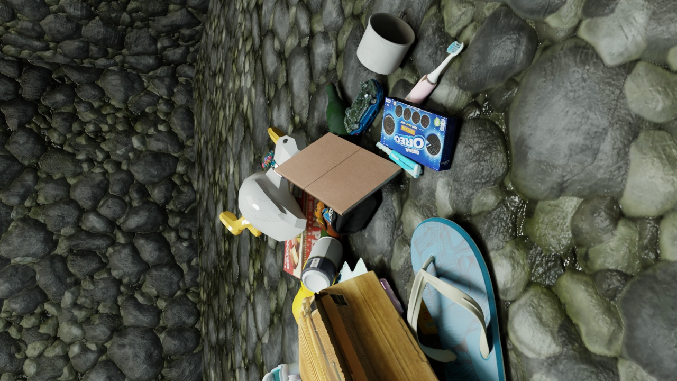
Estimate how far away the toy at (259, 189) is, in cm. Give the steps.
Edges: (275, 127), (275, 240)
Physical span ≈ 25.8 cm
Span in pixels = 240 − 127 = 113 px
Focal length ≈ 490 px
Depth = focal length × physical span ÷ span in pixels = 490 × 25.8 ÷ 113 = 111.9 cm
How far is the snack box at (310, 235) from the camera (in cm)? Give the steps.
Edges: (310, 195), (296, 278)
Physical span ≈ 20.5 cm
Span in pixels = √((310 − 296)² + (278 − 195)²) = 84 px
Depth = focal length × physical span ÷ span in pixels = 490 × 20.5 ÷ 84 = 119.6 cm
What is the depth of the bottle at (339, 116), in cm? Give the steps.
Edges: (330, 82), (352, 142)
Physical span ≈ 13.6 cm
Span in pixels = √((352 − 330)² + (142 − 82)²) = 64 px
Depth = focal length × physical span ÷ span in pixels = 490 × 13.6 ÷ 64 = 104.1 cm
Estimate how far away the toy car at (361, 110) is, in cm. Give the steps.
Edges: (380, 83), (347, 133)
Physical span ≈ 11.5 cm
Span in pixels = √((380 − 347)² + (133 − 83)²) = 60 px
Depth = focal length × physical span ÷ span in pixels = 490 × 11.5 ÷ 60 = 93.9 cm
